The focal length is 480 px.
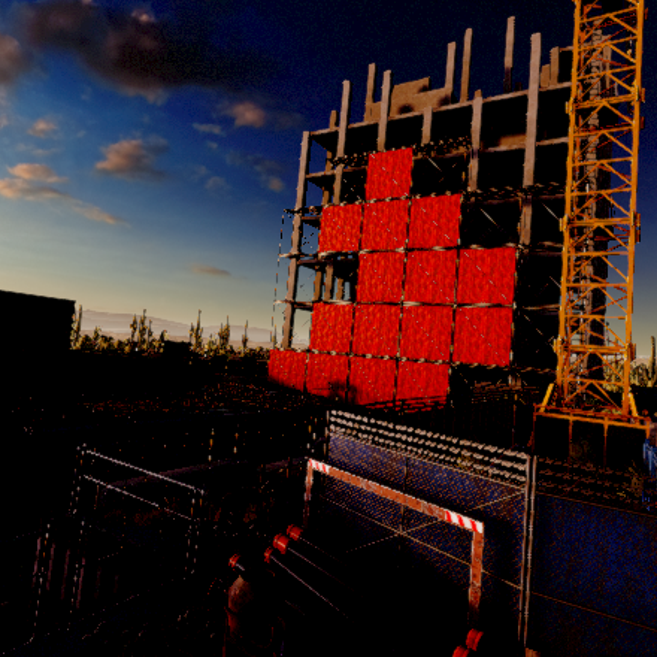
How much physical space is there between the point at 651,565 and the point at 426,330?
94.4ft

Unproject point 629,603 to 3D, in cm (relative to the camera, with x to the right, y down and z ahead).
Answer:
(322, 293, 495)

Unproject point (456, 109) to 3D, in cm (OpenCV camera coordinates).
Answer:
(1013, -1716, 3625)

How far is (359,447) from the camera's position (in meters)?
8.05

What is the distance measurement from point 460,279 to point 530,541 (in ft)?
92.6

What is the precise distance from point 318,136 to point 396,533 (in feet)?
138

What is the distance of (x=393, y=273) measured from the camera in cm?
3515

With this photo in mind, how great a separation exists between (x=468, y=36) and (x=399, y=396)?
35.3 meters

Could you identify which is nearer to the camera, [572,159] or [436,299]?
[572,159]

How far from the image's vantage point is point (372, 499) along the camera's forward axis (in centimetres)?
772

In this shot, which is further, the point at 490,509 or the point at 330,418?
the point at 330,418

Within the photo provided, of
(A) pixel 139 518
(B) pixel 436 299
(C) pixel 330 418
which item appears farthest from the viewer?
(B) pixel 436 299

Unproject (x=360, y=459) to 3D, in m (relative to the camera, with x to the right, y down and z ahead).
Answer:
(0.58, 2.17, 8.04)

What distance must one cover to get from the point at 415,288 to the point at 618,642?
29.9 meters

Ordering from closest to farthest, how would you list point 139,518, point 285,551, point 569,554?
point 569,554
point 285,551
point 139,518

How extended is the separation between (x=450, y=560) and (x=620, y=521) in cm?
230

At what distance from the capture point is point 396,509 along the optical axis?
7294 millimetres

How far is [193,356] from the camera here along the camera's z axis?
4025 cm

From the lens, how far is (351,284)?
145 feet

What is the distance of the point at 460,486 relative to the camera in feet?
20.9

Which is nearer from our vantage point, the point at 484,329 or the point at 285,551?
the point at 285,551

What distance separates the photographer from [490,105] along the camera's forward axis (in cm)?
3501

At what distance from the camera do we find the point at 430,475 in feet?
22.3
